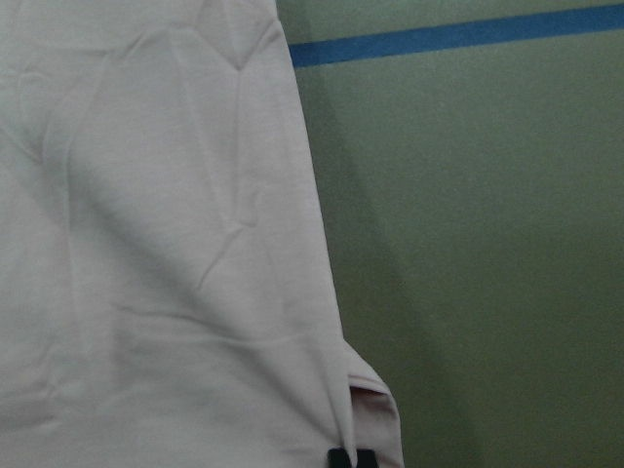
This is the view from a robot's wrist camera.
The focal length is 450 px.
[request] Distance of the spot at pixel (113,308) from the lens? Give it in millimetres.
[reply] Close to 182 millimeters.
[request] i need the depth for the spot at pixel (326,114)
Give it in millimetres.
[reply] I'd say 186 millimeters.
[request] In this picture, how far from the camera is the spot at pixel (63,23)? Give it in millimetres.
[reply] 200 millimeters.
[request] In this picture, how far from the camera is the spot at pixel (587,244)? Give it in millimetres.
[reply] 172 millimeters, roughly.
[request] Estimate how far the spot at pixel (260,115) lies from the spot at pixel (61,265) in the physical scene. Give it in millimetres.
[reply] They're about 105 millimeters apart.
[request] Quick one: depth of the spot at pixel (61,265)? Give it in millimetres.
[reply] It's about 190 millimeters away.
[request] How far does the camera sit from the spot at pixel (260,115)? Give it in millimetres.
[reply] Looks like 186 millimeters.
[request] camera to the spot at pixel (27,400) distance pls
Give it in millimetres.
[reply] The spot at pixel (27,400) sits about 183 millimeters away.
